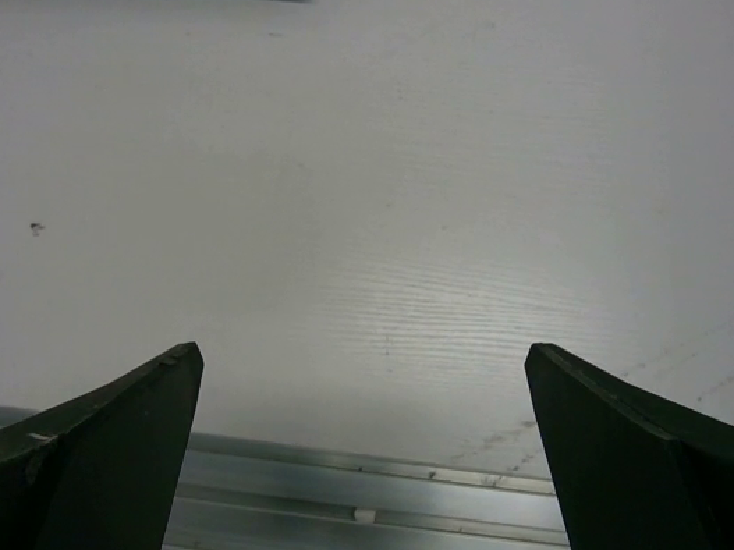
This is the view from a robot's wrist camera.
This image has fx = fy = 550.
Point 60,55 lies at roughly 380 mm from the camera.
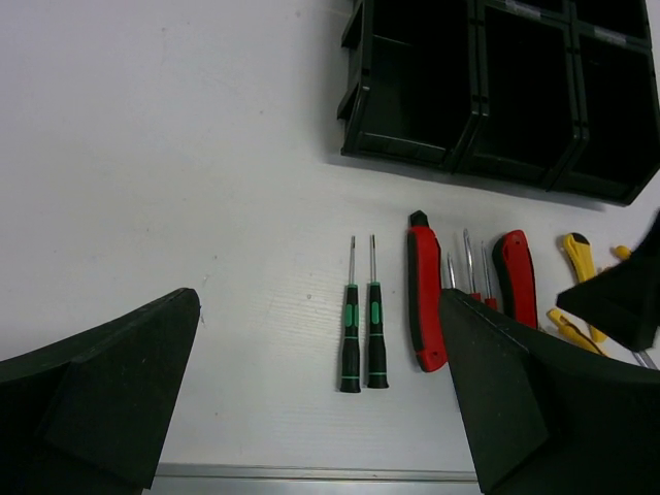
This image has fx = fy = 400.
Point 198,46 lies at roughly 391 mm from the camera.
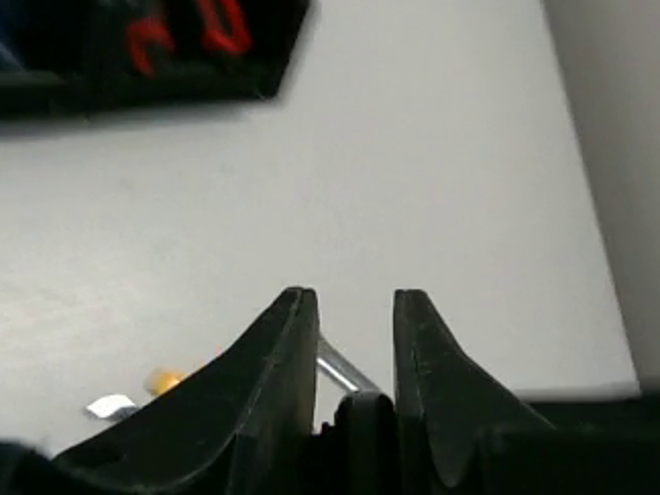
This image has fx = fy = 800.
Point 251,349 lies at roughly 112 mm from the camera.
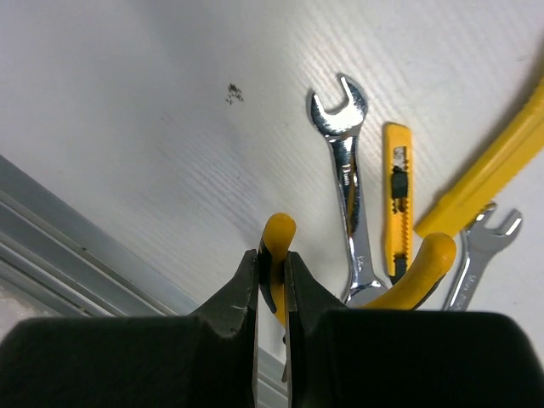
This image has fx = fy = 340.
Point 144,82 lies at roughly 161 mm from the camera.
